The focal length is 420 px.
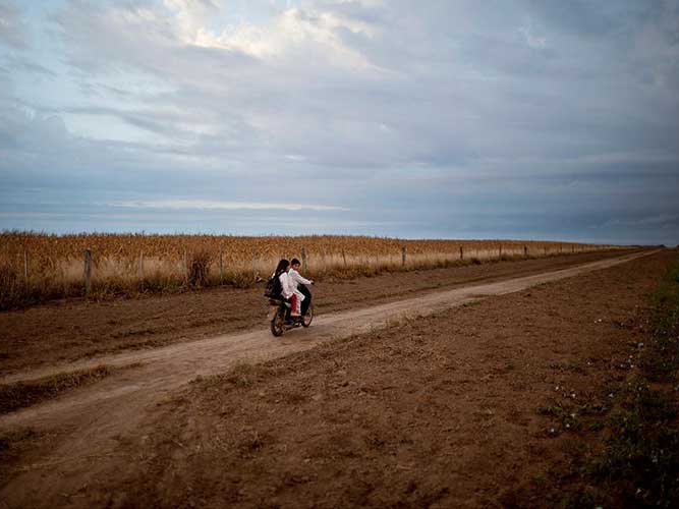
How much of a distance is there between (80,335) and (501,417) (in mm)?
9782

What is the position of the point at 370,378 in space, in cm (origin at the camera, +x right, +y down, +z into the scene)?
(51, 213, 722)

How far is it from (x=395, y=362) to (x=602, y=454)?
381 cm

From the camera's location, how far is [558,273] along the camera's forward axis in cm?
2837

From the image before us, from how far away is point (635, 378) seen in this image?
708 centimetres

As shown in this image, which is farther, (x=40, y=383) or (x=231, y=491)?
(x=40, y=383)

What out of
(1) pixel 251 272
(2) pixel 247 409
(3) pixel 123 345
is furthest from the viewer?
(1) pixel 251 272

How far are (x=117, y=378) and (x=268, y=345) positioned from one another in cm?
333

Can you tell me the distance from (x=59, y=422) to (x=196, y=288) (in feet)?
41.4

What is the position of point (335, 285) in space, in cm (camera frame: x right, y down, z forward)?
(-23, 157, 2097)

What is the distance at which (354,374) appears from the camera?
7445 millimetres

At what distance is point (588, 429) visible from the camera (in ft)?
17.8

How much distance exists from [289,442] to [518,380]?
4.13m

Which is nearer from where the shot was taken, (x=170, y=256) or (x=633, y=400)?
(x=633, y=400)

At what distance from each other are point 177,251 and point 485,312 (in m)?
17.4

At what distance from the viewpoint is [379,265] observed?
90.3ft

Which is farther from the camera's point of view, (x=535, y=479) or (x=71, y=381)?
(x=71, y=381)

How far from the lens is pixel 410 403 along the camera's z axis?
6.20 meters

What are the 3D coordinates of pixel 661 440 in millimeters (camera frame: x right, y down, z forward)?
(3694, 2144, 5032)

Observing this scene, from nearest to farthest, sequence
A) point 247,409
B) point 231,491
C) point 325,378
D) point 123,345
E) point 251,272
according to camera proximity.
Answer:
point 231,491 → point 247,409 → point 325,378 → point 123,345 → point 251,272

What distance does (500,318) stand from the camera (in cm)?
1221

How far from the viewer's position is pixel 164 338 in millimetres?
10346

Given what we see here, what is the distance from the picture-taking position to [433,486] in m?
4.27
